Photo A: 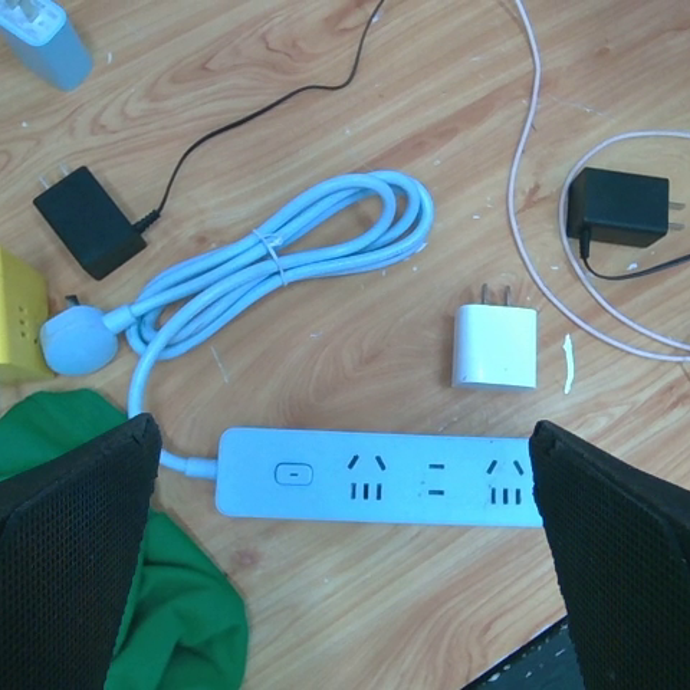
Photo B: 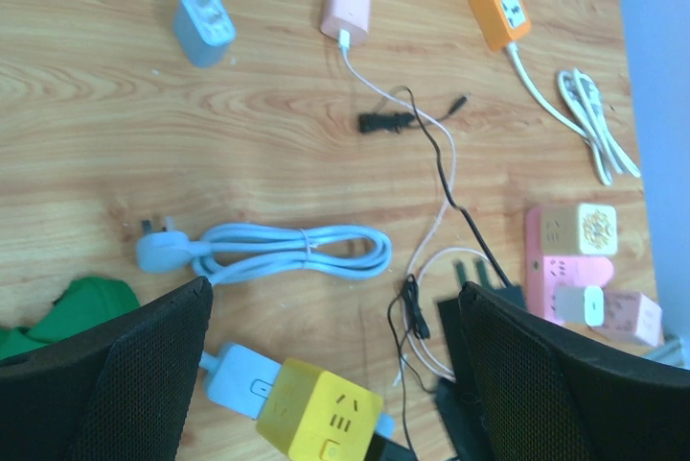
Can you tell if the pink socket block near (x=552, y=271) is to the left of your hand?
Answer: No.
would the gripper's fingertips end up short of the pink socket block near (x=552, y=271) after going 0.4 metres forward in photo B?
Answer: No.
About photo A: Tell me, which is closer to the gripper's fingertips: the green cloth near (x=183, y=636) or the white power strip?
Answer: The white power strip.
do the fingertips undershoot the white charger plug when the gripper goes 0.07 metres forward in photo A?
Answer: Yes.
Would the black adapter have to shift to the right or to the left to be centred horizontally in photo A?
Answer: Right.
